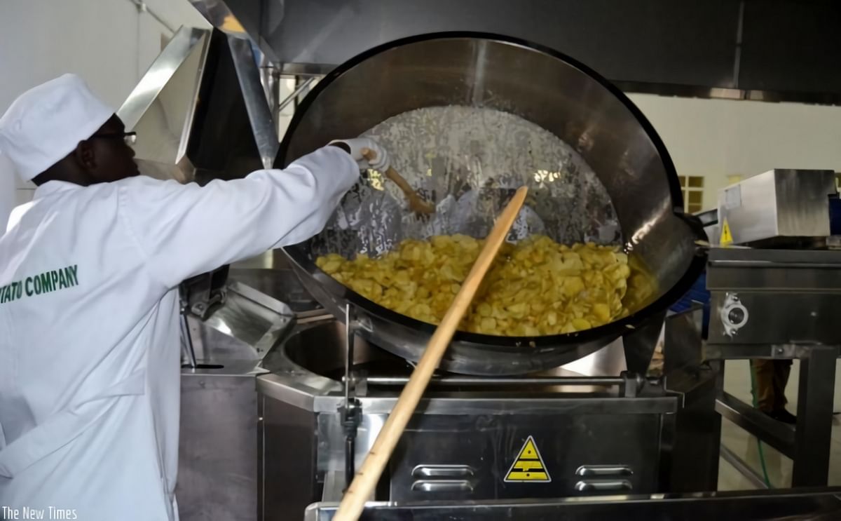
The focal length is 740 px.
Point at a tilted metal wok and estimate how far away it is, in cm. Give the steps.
Location: (528, 100)
Edges: (296, 113), (696, 248)
Size in the image = √((696 − 296)² + (248 − 113)²) = 422 px
Real size ≈ 105.3 cm
Distance from the camera = focal length × real size / size in the image = 740 × 105.3 / 422 = 184.6 cm
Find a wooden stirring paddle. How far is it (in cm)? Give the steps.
Location: (405, 188)
Edges: (362, 149), (433, 213)
Size in the image = √((433 − 362)² + (213 − 149)²) = 96 px
Real size ≈ 25.5 cm
Distance from the camera = focal length × real size / size in the image = 740 × 25.5 / 96 = 196.6 cm
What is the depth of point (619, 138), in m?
1.893
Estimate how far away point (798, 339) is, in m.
1.688
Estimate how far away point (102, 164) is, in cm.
153.0
